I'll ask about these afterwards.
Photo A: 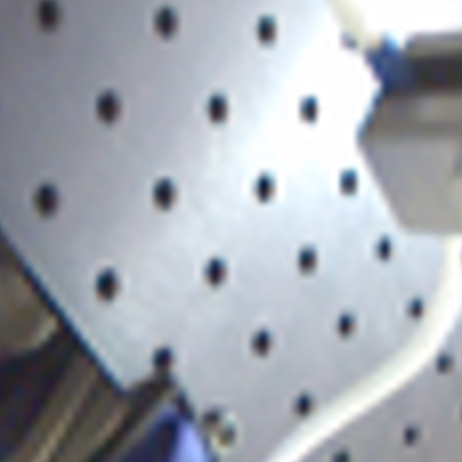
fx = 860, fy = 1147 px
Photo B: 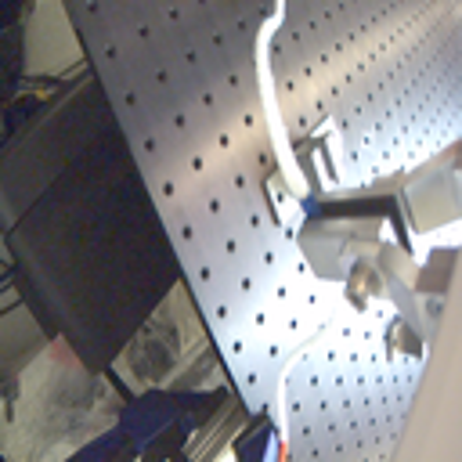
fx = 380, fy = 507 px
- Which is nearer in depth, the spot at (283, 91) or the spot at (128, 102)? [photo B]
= spot at (128, 102)
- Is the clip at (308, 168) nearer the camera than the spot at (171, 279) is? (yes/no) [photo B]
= yes
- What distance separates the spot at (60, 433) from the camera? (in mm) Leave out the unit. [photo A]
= 258
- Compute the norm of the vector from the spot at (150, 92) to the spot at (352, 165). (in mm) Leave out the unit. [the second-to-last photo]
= 78
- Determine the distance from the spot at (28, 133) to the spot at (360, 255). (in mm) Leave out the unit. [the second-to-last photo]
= 120
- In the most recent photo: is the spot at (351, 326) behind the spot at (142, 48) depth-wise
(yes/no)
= yes
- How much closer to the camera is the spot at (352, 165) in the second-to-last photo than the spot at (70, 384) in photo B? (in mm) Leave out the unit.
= 359
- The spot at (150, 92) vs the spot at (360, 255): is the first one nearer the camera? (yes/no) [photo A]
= yes
